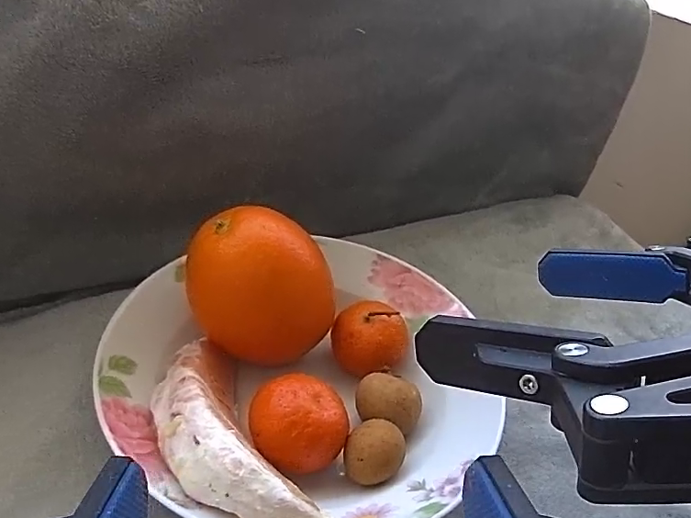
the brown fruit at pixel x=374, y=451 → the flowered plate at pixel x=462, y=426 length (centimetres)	4
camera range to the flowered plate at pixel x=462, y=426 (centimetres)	23
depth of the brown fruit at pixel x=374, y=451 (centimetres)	22
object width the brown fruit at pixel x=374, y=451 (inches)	1
